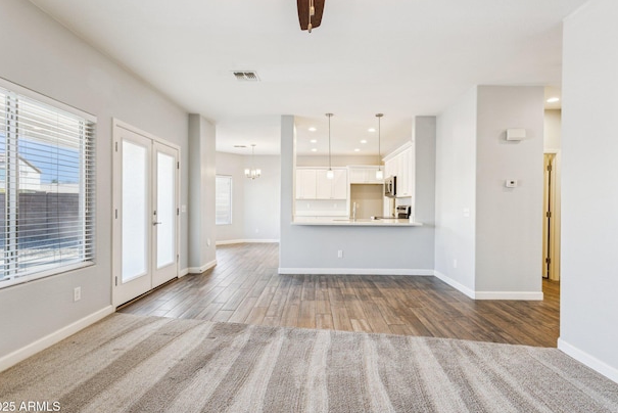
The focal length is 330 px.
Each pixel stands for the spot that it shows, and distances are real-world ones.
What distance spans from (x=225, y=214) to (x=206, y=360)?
781 centimetres

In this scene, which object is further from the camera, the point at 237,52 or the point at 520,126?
the point at 520,126

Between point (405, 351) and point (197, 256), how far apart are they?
13.5 feet

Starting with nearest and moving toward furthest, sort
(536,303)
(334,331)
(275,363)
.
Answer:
(275,363) → (334,331) → (536,303)

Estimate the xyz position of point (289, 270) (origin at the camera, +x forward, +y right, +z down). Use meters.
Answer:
(5.70, -0.34, 1.12)

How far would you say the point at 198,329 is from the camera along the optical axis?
10.2 ft

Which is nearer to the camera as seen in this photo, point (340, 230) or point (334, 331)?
point (334, 331)

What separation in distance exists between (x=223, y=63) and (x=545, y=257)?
5797mm

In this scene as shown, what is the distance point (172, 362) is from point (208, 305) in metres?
1.45

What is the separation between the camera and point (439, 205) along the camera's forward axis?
5453 millimetres

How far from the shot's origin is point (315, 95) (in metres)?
4.59

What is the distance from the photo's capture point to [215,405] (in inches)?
75.6

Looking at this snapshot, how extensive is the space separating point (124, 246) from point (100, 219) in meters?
0.59

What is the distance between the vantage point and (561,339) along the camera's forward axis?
8.79 feet

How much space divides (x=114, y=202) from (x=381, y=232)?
4009 mm

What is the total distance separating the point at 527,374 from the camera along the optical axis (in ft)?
7.48

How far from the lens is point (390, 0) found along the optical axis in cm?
249

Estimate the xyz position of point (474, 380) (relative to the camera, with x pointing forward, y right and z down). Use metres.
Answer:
(2.19, 1.12, 1.18)

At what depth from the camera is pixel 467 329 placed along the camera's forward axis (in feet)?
10.3

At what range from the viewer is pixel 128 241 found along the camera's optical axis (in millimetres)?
3989

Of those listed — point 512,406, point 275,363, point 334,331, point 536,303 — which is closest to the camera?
point 512,406

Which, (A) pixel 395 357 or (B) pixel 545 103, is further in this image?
(B) pixel 545 103

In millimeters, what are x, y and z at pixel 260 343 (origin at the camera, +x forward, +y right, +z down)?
(2780, -408, 1172)
